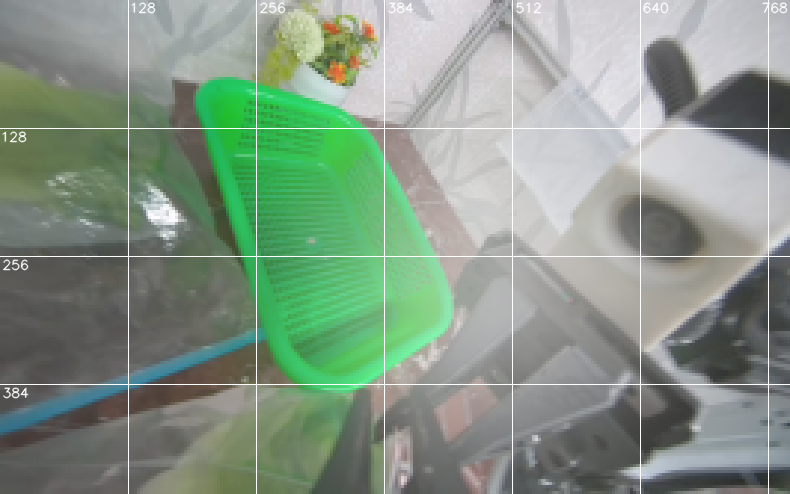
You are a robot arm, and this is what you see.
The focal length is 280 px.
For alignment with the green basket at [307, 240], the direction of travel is left.
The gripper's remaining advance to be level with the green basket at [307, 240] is 31.2 cm.
